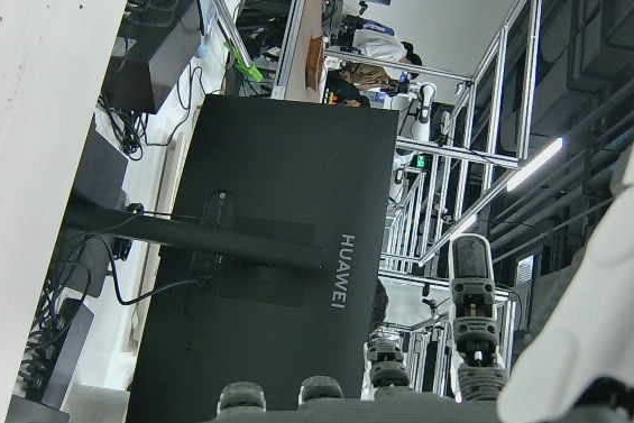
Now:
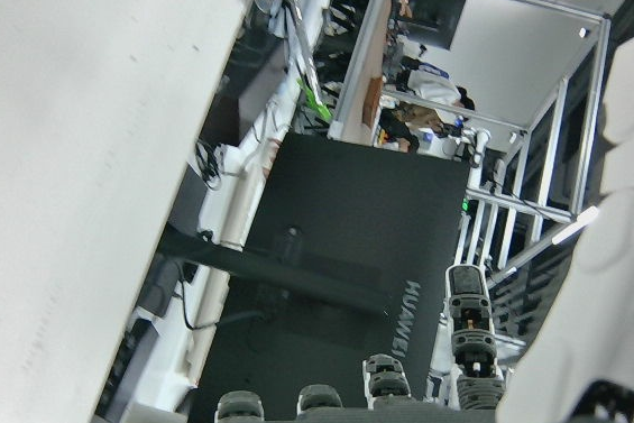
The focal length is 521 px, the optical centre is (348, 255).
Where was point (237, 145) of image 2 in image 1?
[155, 112]
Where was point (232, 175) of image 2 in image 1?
[160, 146]
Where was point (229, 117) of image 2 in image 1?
[140, 81]
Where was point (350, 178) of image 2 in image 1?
[277, 137]
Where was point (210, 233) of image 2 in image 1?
[139, 206]
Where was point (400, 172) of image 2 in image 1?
[326, 126]
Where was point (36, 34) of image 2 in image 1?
out of view
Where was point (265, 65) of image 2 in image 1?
[175, 25]
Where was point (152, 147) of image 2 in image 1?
[41, 114]
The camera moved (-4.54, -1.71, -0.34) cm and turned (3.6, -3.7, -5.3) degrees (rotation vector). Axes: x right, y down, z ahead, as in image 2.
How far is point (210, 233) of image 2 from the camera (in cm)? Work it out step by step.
In image 1: (139, 206)
Lens distortion: small
With the camera's turn undone = (139, 206) rotated by (-3.6, 3.7, 5.3) degrees = (182, 223)
Parallax in x = 182 − 210 = -28 px
Pixels from centre = 182 − 348 = -166 px
Depth = (focal length × move right − pixels from centre × move ahead) ÷ parallax = (521 × (-4.54) − (-166) × (-0.34)) ÷ (-28) = (-2365.34 − 56.44) ÷ (-28) = -2421.78 ÷ (-28) = 86.5 cm
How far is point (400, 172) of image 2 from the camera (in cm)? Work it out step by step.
In image 1: (326, 126)
Lens distortion: small
With the camera's turn undone = (326, 126) rotated by (-3.6, 3.7, 5.3) degrees = (370, 160)
Parallax in x = 370 − 400 = -30 px
Pixels from centre = 370 − 348 = 22 px
Depth = (focal length × move right − pixels from centre × move ahead) ÷ parallax = (521 × (-4.54) − 22 × (-0.34)) ÷ (-30) = (-2365.34 − (-7.48)) ÷ (-30) = -2357.86 ÷ (-30) = 78.6 cm
